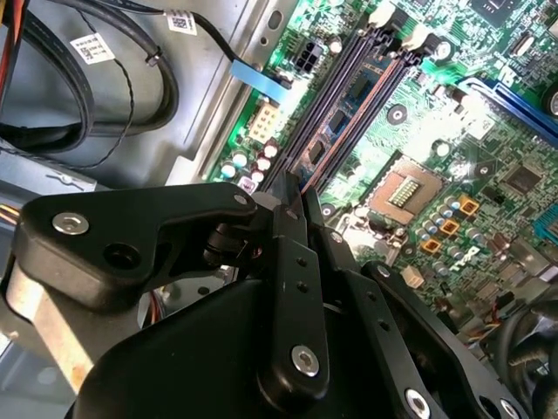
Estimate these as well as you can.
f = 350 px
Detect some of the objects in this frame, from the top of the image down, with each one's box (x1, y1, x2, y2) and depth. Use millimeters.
- green motherboard: [205, 0, 558, 317]; 228 mm
- black cable: [0, 0, 179, 153]; 183 mm
- black cable: [2, 10, 94, 152]; 147 mm

